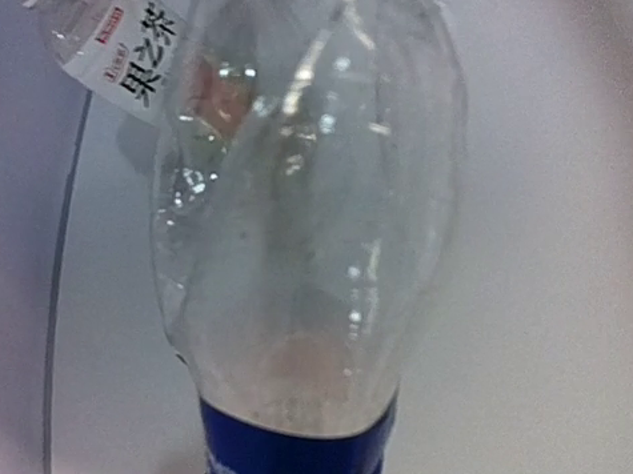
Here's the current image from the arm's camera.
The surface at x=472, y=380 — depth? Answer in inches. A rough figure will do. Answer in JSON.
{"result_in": 10}
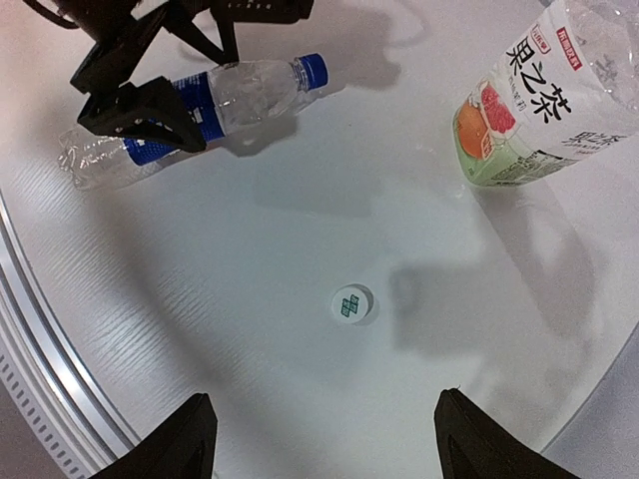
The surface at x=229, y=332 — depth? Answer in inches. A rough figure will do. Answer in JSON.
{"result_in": 10}
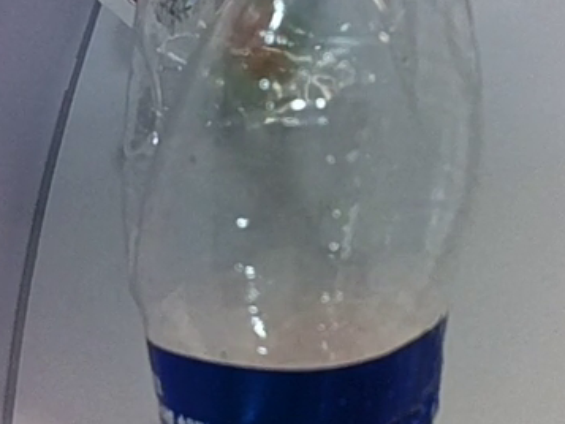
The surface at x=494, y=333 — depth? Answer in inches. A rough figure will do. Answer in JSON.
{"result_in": 11}
